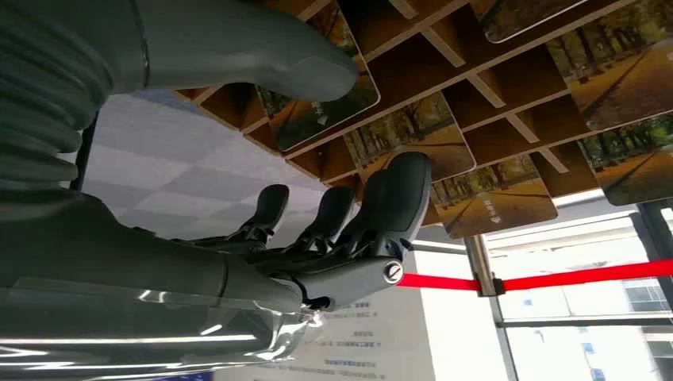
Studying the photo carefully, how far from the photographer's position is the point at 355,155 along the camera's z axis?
0.20 metres

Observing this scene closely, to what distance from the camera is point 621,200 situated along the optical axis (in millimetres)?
181

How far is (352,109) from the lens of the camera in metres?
0.14
